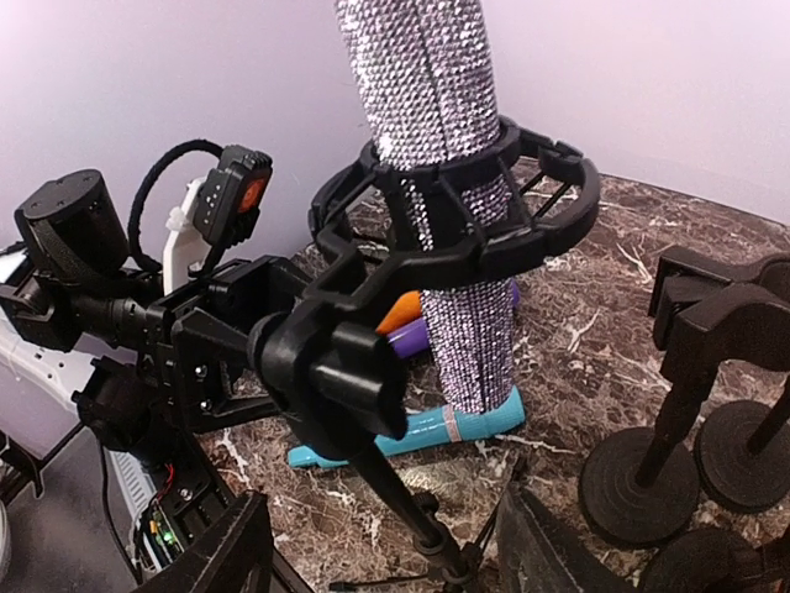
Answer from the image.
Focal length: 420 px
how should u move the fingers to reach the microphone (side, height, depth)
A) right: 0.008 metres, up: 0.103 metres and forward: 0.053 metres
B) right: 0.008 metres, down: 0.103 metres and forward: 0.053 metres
A

